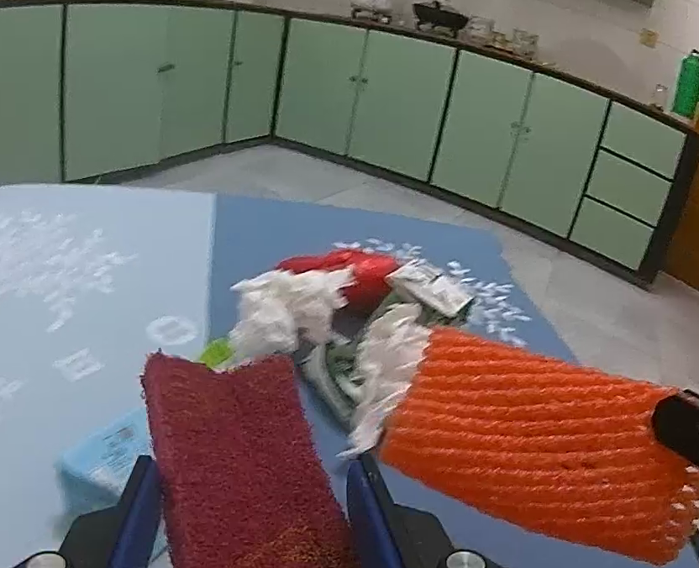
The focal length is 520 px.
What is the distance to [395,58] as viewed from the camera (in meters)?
2.31

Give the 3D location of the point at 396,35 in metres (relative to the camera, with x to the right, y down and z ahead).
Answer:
(0.264, -1.185, 2.265)

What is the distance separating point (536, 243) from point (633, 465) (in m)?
2.21

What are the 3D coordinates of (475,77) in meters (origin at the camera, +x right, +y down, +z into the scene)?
(0.603, -0.936, 2.173)

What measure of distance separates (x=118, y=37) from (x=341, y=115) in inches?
48.16

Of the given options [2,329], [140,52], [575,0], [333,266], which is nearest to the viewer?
[2,329]

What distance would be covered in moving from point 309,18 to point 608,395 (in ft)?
8.77

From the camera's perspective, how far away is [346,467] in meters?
0.25

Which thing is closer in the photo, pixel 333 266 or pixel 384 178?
pixel 333 266

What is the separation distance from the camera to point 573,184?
2133 millimetres

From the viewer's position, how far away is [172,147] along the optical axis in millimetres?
2102

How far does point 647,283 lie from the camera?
2091mm

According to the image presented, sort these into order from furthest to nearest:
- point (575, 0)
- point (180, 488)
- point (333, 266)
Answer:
1. point (575, 0)
2. point (333, 266)
3. point (180, 488)

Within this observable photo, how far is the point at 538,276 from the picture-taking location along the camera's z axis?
1905mm

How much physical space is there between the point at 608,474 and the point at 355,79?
8.284 feet

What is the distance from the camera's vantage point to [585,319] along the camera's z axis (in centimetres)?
167.4

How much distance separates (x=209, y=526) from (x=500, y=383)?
0.397 ft

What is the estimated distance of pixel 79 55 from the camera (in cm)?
149.7

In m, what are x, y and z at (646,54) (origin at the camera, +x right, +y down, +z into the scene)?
(1.595, -1.204, 2.166)

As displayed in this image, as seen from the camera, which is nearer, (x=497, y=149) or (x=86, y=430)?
(x=86, y=430)

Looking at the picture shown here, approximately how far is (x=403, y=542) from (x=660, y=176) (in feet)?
7.70

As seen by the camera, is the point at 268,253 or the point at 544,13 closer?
the point at 268,253

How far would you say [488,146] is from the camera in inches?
89.21
